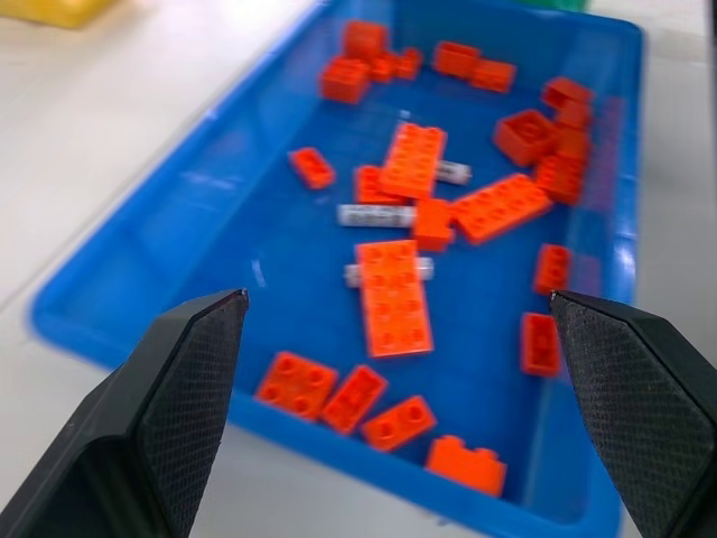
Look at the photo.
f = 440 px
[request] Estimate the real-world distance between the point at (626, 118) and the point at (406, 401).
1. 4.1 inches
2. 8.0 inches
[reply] 2
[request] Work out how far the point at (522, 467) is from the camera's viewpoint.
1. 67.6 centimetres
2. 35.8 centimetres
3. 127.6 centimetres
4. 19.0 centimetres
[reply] 4
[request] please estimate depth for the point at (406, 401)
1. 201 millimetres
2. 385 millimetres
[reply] 1
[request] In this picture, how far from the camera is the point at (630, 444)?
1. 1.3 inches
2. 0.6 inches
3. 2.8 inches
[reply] 3
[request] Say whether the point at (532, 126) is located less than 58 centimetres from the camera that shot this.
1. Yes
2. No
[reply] 1
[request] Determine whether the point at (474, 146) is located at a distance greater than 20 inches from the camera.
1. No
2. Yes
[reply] 1
